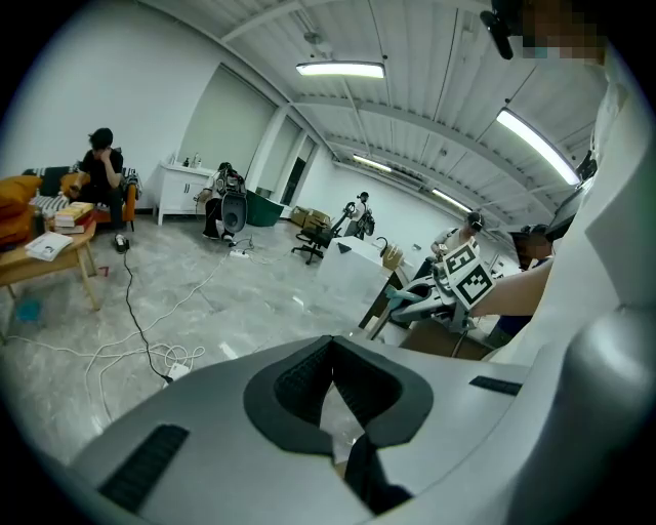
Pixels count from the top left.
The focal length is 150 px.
Input: Give me the range from the camera to the point at [310, 209]. I need it in cm.
Output: approximately 457 centimeters
Input: Give me the range from the camera to the point at [342, 238]. I need it in cm.
Output: approximately 234 centimeters
Input: Give me the range from the camera to the point at [326, 218]. I need it in cm.
Output: approximately 435 centimeters
Input: Give me the range from the camera to the point at [417, 209]. I need it in cm.
Output: approximately 440 centimeters
